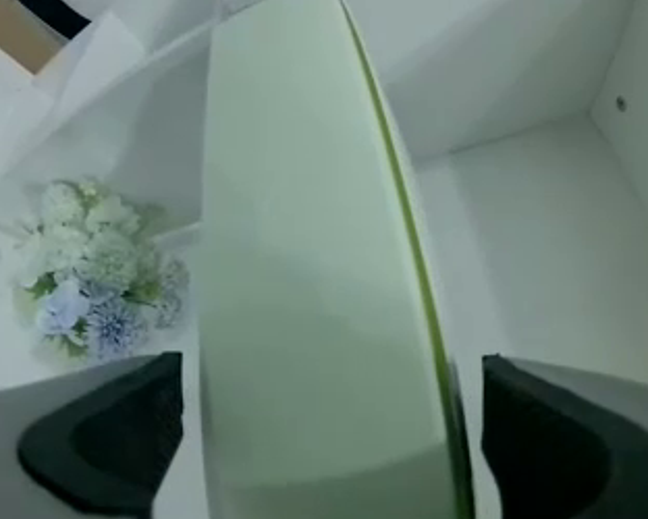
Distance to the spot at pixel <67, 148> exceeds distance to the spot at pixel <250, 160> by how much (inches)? 6 in
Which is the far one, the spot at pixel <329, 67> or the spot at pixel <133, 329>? The spot at pixel <133, 329>
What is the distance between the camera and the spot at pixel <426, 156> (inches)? 13 in
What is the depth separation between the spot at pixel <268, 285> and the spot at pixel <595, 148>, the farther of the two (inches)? 7 in
